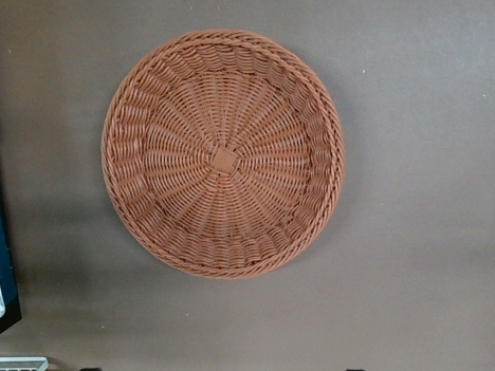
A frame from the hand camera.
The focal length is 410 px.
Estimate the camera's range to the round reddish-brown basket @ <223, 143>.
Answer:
about 20 in
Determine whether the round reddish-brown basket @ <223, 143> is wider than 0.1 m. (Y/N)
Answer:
Y
